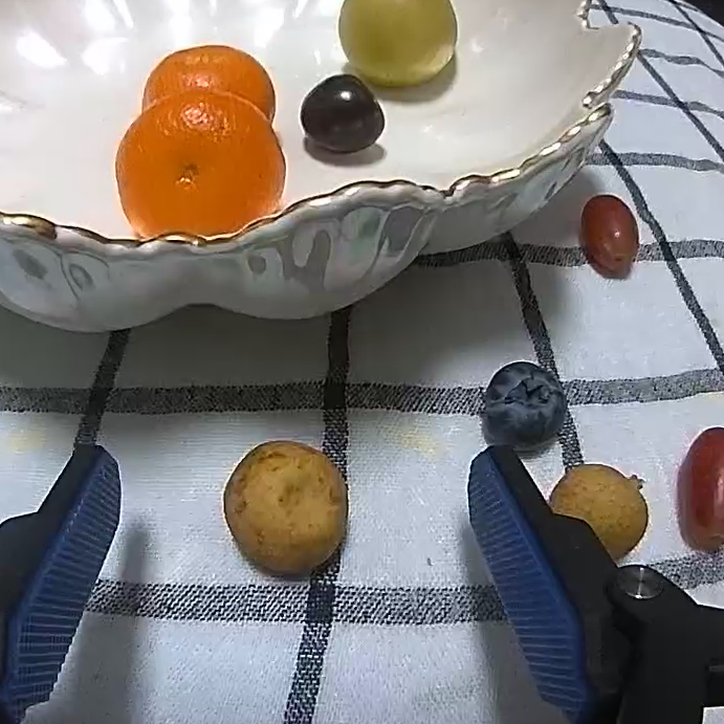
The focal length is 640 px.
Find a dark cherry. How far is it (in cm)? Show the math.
Position in the image: (339, 114)
Edge pixels: (302, 129), (379, 103)
Apparent size = √((379 - 302)² + (129 - 103)²) = 81 px
Physical size ≈ 2.7 cm
Depth = focal length · physical size / apparent size = 640 · 2.7 / 81 = 21.3 cm
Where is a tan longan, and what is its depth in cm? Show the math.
Position in the image: (286, 505)
Edge pixels: (222, 509), (348, 509)
Apparent size = 348 - 222 = 126 px
Physical size ≈ 2.5 cm
Depth = focal length · physical size / apparent size = 640 · 2.5 / 126 = 12.7 cm
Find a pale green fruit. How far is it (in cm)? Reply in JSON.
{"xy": [397, 26], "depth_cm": 22.2}
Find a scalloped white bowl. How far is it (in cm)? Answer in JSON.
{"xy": [133, 267], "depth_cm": 11.2}
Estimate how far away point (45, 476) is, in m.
0.145
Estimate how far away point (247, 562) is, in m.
0.130
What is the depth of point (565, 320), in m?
0.175
